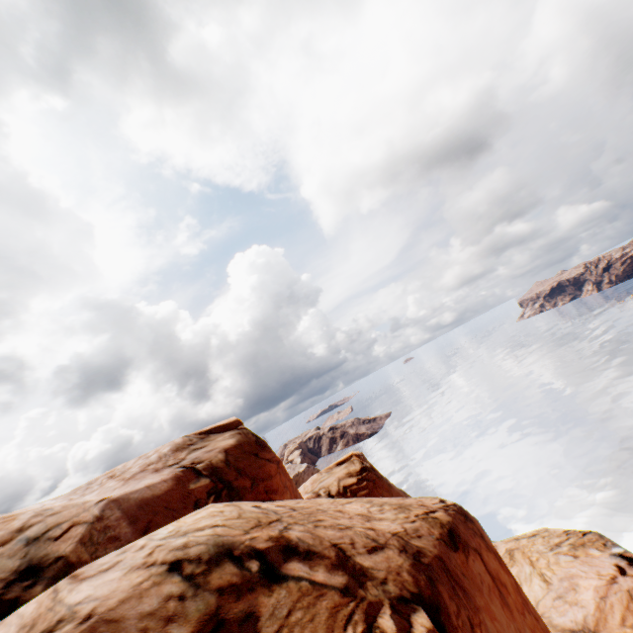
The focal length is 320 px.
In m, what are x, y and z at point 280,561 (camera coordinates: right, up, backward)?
(-0.67, -4.52, -5.84)

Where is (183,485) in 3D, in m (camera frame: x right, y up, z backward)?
(-4.69, -5.94, -11.16)

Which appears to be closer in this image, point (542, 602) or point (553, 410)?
point (542, 602)

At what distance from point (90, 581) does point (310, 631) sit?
3.59 m

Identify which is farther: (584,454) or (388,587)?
(584,454)

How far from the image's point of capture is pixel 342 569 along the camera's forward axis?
6016 mm

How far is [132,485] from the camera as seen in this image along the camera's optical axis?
11258 millimetres

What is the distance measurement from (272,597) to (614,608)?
14222 mm

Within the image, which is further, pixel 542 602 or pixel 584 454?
pixel 584 454

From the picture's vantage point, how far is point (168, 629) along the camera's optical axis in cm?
431

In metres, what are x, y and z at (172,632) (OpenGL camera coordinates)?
(-1.95, -4.28, -4.29)

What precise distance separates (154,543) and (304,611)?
3222 millimetres

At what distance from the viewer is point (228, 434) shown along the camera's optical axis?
634 inches

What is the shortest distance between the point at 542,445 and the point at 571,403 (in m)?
15.9

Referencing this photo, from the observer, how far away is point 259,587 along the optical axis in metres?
5.18

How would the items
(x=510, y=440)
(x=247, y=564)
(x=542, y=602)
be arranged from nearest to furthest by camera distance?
(x=247, y=564), (x=542, y=602), (x=510, y=440)

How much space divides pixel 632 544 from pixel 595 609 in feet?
97.5

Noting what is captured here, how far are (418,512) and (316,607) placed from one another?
232 inches

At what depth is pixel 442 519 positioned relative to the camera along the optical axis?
31.2ft

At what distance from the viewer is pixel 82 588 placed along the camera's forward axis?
494 cm

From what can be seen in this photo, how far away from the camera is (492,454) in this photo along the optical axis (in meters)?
60.8

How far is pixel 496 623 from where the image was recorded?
23.0 ft

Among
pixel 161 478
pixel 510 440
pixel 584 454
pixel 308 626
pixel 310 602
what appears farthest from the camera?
pixel 510 440
